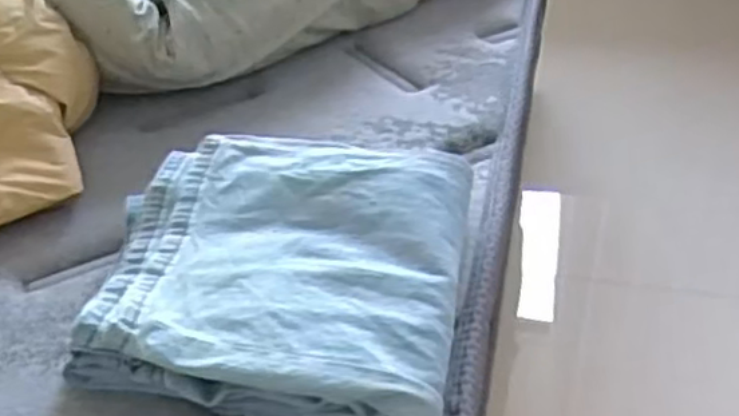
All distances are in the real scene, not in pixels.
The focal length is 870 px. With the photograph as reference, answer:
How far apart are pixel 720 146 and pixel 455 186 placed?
1.910 meters

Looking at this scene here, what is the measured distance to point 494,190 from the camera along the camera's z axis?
0.749 m

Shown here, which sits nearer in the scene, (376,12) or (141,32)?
(141,32)

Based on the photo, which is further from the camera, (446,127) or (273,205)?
(446,127)

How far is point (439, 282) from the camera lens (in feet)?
1.966

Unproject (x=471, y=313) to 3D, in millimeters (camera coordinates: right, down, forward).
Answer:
(72, 75, 640)

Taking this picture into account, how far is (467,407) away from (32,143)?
428 mm

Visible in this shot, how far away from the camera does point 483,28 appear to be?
3.241 feet

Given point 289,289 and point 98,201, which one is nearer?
point 289,289

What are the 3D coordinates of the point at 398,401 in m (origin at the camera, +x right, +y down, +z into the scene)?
(0.016, 0.114, 0.524)

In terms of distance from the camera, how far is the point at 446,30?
97.8 cm

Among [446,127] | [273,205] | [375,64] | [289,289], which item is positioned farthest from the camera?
[375,64]

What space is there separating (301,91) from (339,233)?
0.282 meters

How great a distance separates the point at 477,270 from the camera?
672 millimetres

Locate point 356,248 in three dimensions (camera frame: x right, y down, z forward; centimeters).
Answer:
(-1.0, 2.8, 62.2)

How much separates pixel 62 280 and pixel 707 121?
2.084 meters

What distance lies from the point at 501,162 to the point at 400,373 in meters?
0.297

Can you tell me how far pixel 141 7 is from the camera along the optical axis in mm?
807

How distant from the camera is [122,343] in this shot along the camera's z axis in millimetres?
512

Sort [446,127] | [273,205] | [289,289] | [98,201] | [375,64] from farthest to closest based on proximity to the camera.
[375,64] → [446,127] → [98,201] → [273,205] → [289,289]

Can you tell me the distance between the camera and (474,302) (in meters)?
0.648

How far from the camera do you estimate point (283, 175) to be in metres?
0.665

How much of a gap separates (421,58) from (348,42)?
3.92 inches
